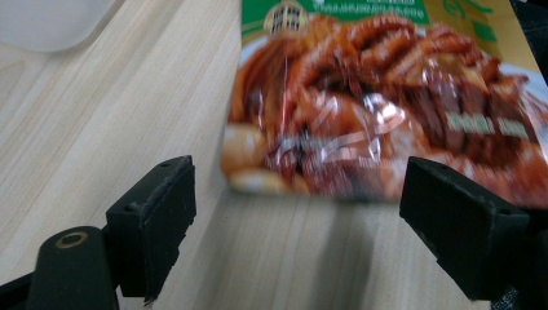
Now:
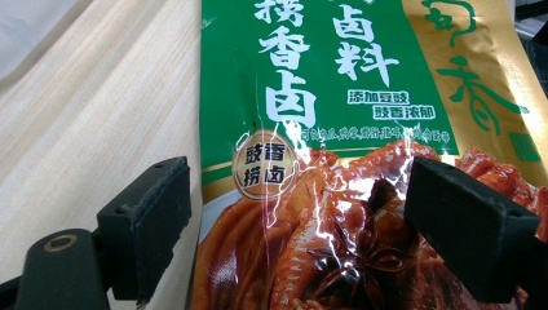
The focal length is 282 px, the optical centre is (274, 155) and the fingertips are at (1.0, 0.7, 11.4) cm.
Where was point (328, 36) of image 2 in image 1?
out of view
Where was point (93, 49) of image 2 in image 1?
[145, 18]
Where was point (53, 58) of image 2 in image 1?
[115, 26]
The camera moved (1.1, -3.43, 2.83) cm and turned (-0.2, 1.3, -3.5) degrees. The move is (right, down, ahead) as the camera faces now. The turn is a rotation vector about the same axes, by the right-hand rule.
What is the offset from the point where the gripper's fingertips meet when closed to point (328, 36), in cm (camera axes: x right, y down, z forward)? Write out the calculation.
In image 1: out of view, so can't triangulate
Estimated depth ≈ 13.0 cm
Right of the camera = (x − centre x) × depth / focal length = (328 − 274) × 13.0 / 282 = 2.5 cm
Down from the camera = (y − centre y) × depth / focal length = (36 − 155) × 13.0 / 282 = -5.5 cm
From the fingertips = (right, down, depth) − fingertips = (2.5, -5.5, 13.0) − (1.0, 0.7, 11.4) = (1.5, -6.2, 1.6) cm
If I closed now, would that point be between the fingertips? no
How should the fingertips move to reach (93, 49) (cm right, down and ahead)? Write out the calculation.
In image 1: (145, 18)
Lens distortion: small
With the camera's turn undone = (145, 18) rotated by (0.2, -1.3, 3.5) degrees = (146, 7)
Shift in x = 146 − 93 = 53 px
Pixels from centre = 146 − 274 = -128 px
Depth = (focal length × move right − pixels from centre × move ahead) / shift = (282 × 1.1 − (-128) × 2.83) / 53 = (310.2 − (-362.24)) / 53 = 672.44 / 53 = 12.7 cm
Right of the camera = (x − centre x) × depth / focal length = (93 − 274) × 12.7 / 282 = -8.2 cm
Down from the camera = (y − centre y) × depth / focal length = (49 − 155) × 12.7 / 282 = -4.8 cm
From the fingertips = (right, down, depth) − fingertips = (-8.2, -4.8, 12.7) − (1.0, 0.7, 11.4) = (-9.2, -5.5, 1.3) cm
If I closed now, would that point be between the fingertips? no
